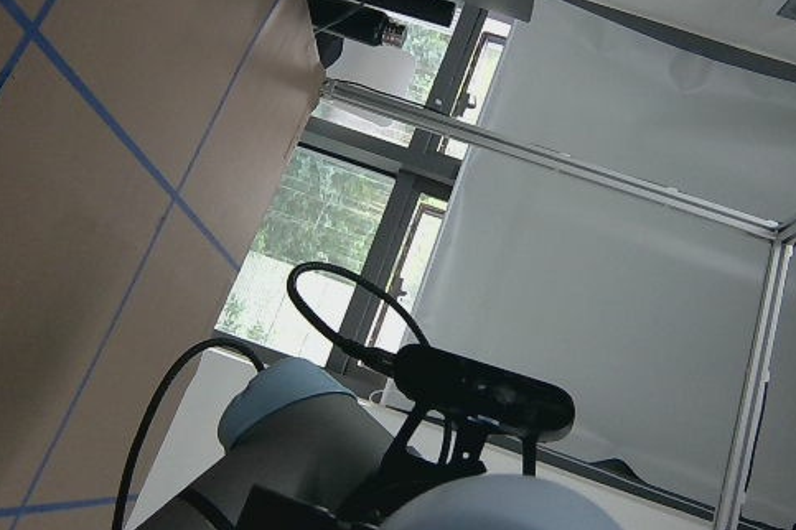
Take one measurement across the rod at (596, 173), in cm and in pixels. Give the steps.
Physical size ≈ 88.3 cm
Endpoints: (323, 85), (777, 232)
Apparent size = √((777 − 323)² + (232 − 85)²) = 477 px
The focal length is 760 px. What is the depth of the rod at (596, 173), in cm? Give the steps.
Distance = focal length × physical size / apparent size = 760 × 88.3 / 477 = 140.7 cm
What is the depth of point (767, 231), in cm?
137.7
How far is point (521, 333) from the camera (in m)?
2.647
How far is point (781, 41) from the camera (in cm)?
286.4
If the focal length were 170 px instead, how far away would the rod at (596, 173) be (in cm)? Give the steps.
Distance = focal length × physical size / apparent size = 170 × 88.3 / 477 = 31.5 cm
